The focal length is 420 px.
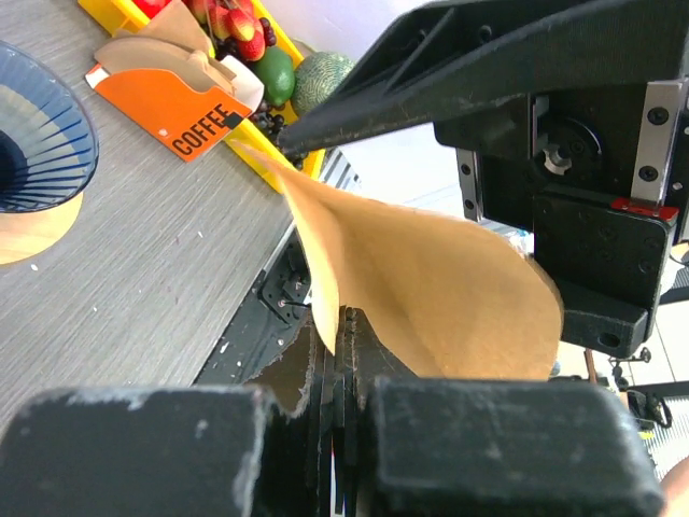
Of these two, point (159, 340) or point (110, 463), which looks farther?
point (159, 340)

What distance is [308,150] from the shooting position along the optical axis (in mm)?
144

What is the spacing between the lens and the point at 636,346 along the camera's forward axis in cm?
16.7

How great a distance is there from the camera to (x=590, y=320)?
167 millimetres

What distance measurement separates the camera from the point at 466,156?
19.9 cm

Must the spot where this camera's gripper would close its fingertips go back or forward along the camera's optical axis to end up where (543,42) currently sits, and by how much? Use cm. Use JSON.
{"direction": "back", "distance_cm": 3.3}

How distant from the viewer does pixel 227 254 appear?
551 millimetres

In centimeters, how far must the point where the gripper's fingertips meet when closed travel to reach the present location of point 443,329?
3.9

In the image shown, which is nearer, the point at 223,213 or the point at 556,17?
the point at 556,17

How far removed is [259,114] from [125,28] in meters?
0.219

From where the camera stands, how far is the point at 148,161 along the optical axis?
49.3 centimetres

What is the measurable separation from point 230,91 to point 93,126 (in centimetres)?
25.0

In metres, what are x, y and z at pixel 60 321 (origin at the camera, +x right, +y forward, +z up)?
(-0.255, 0.375, -0.054)

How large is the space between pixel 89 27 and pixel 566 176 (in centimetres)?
54.5

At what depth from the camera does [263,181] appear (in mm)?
648

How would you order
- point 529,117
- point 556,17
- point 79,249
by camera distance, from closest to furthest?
point 556,17 < point 529,117 < point 79,249

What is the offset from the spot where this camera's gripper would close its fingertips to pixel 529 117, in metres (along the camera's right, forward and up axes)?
(0.072, 0.007, 0.071)

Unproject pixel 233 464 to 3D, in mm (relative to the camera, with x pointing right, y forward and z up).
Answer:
(-8, 30, -15)

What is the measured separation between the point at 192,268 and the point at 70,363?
0.165 metres

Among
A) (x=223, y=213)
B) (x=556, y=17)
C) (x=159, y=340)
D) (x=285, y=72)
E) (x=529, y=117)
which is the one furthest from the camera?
(x=285, y=72)

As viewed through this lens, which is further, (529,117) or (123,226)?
(123,226)

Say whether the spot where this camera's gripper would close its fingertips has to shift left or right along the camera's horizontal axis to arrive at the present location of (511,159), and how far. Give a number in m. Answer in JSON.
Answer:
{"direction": "right", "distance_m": 0.071}

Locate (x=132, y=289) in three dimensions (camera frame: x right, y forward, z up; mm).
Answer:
(-221, 436, -30)

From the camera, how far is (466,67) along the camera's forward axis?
4.92 inches

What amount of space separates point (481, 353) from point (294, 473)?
0.108 meters

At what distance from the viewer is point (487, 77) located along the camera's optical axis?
0.125 metres

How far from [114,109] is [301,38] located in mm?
379
